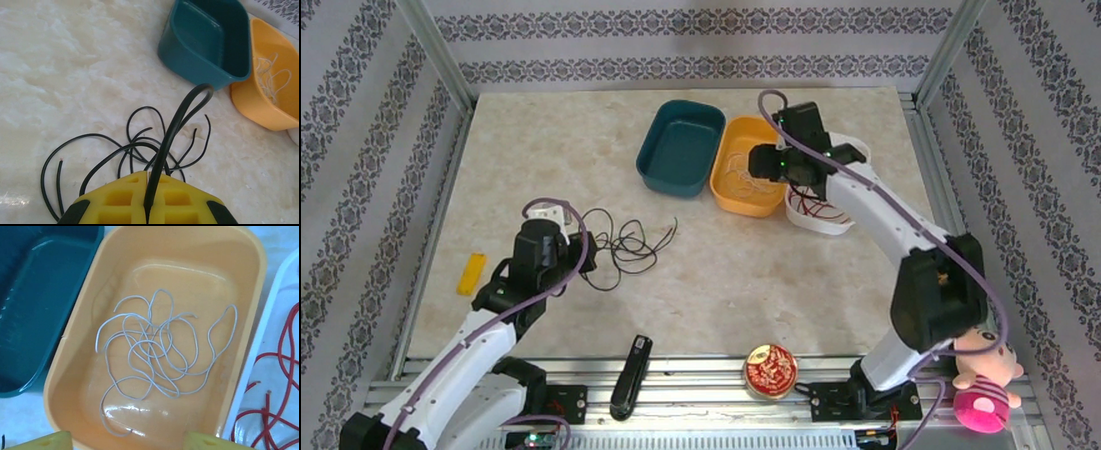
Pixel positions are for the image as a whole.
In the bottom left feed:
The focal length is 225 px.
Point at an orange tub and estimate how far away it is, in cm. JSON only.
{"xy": [66, 390], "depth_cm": 24.2}
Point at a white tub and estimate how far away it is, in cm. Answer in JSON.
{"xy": [263, 332], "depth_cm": 18.0}
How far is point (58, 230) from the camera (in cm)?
31.8
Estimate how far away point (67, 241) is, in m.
0.328
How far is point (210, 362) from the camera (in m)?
0.243
